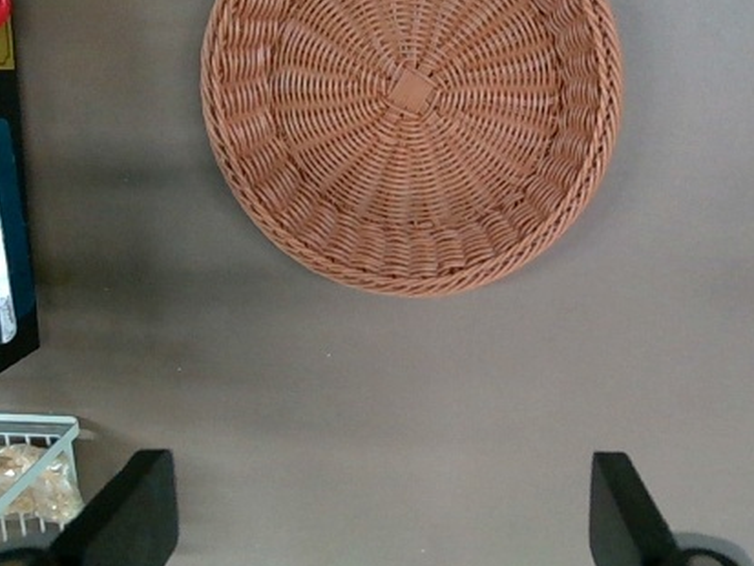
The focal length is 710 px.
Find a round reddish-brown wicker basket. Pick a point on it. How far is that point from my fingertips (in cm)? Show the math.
Where the fingertips would meet: at (388, 462), depth ~ 16.3 cm
Round reddish-brown wicker basket: at (413, 62), depth ~ 52.2 cm
Forward = object depth - fingertip depth = 52.2 - 16.3 = 35.9 cm
Right of the fingertips ~ -0.8 cm
Down from the fingertips ~ -18.0 cm
Total distance = sqrt(forward**2 + right**2 + down**2) = sqrt(35.9**2 + (-0.8)**2 + (-18.0)**2) = 40.2 cm
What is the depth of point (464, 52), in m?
0.52
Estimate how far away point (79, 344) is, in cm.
62.3
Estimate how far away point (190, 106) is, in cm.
55.7
